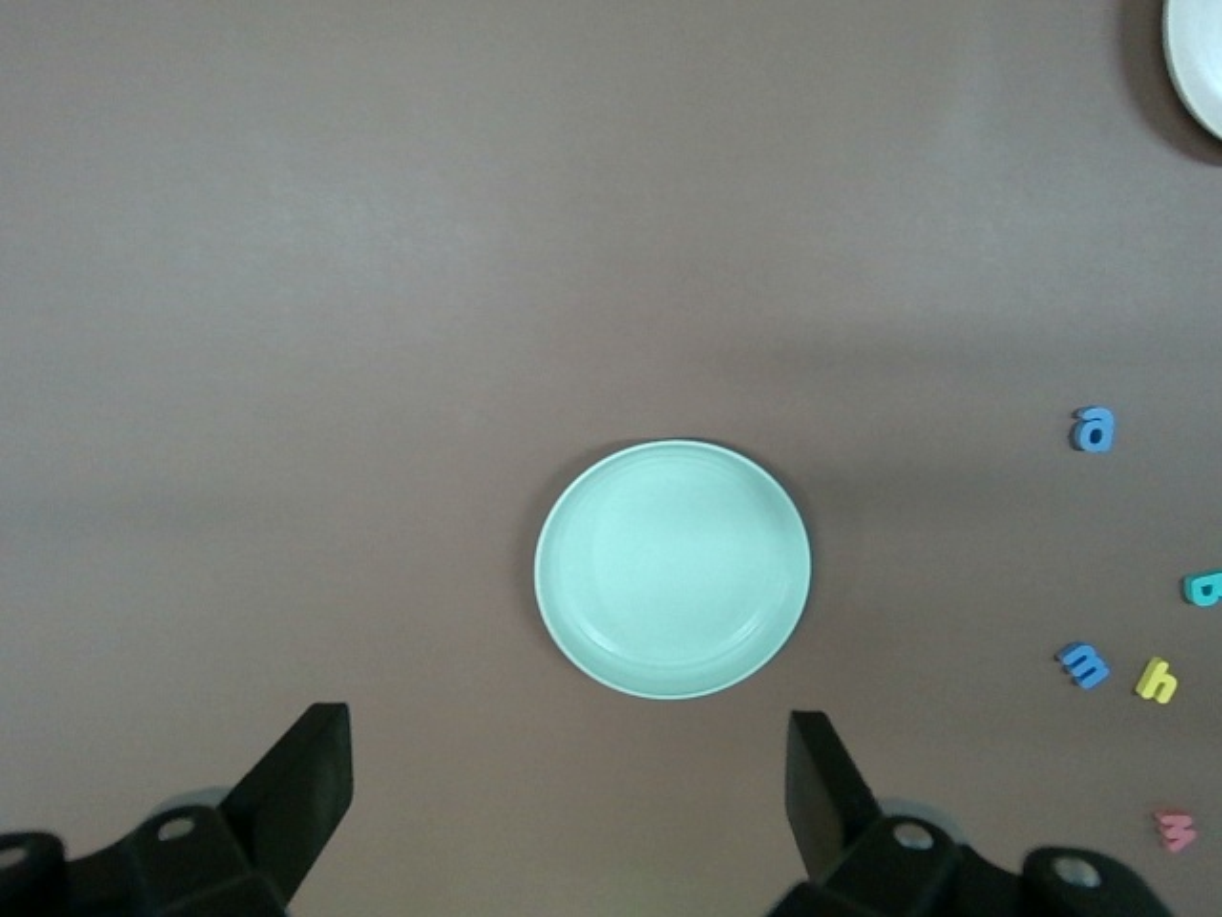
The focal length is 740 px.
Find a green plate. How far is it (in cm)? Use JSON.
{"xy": [673, 558], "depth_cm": 55.6}
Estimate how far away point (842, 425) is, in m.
0.540
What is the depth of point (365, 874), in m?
0.621
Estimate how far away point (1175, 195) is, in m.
0.509
